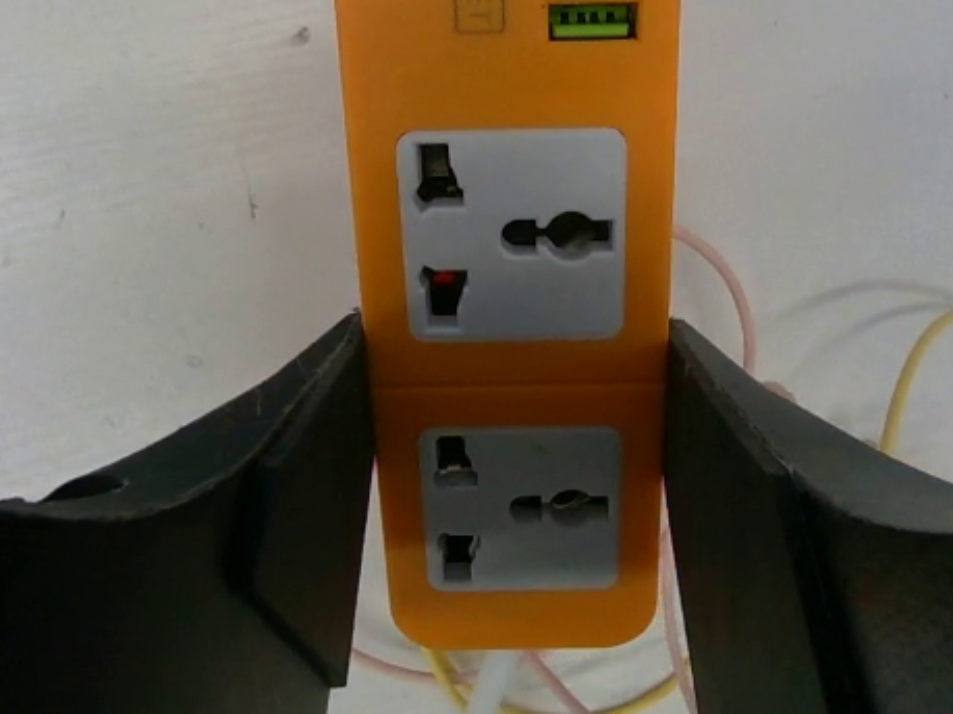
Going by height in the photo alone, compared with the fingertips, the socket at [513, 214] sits higher.
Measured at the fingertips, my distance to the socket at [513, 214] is 0.03 metres.
